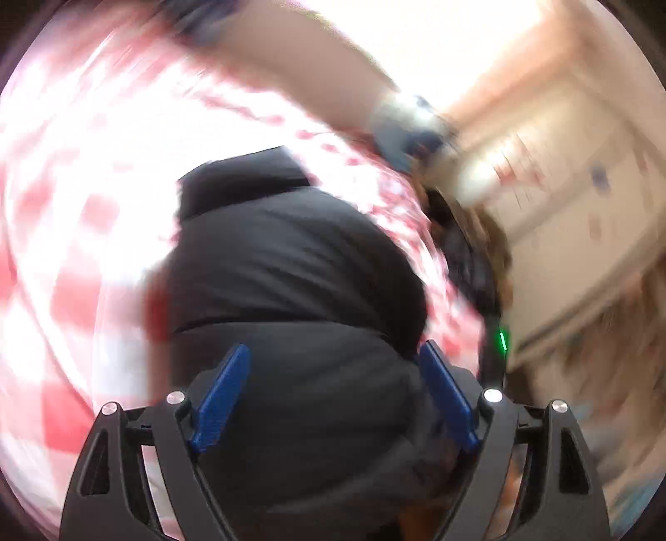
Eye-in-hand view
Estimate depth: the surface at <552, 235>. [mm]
979 mm

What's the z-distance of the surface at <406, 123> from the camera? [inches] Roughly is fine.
39 in

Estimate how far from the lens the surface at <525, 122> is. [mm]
1048 mm

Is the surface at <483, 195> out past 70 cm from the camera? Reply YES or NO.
YES

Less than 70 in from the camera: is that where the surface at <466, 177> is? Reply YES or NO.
YES

